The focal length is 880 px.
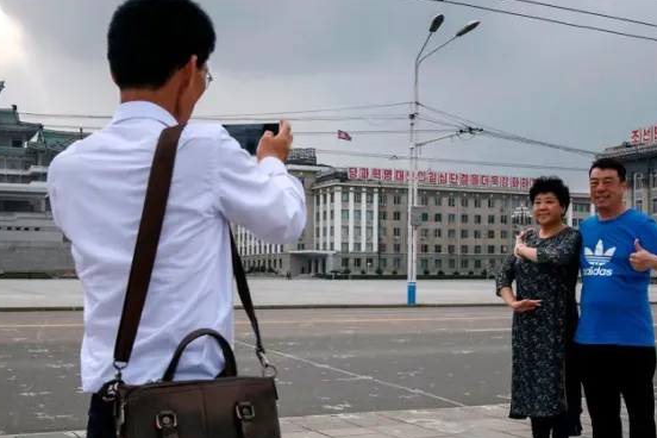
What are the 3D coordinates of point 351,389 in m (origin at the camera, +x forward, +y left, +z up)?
(8.78, -0.23, -1.71)

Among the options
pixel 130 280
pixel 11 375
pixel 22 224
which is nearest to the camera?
pixel 130 280

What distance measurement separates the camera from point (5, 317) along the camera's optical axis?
17777 millimetres

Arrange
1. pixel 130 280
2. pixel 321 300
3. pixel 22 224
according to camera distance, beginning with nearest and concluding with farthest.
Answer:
pixel 130 280, pixel 321 300, pixel 22 224

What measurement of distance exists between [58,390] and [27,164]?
2626 inches

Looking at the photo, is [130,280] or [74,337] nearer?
[130,280]

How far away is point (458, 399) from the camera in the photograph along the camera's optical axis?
830 cm

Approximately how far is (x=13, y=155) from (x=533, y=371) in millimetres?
70220

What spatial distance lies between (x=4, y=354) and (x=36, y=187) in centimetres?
5800

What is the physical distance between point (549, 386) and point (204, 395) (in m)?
3.47

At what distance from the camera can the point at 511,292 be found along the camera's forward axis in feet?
16.1

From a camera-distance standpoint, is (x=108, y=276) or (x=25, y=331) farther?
(x=25, y=331)

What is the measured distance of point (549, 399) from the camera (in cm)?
471

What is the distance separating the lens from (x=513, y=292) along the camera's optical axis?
4939 millimetres

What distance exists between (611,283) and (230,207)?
11.2ft

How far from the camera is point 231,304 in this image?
72.6 inches

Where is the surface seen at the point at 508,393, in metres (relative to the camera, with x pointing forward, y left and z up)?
(8.75, -1.80, -1.74)

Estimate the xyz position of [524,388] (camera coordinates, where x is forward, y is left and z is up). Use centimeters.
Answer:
(482, -108, -93)

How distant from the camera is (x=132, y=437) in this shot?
1571 millimetres

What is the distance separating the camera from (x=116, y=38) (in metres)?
1.93

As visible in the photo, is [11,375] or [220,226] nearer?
[220,226]

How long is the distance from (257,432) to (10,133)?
74835 millimetres

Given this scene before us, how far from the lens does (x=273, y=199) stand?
1.78 m
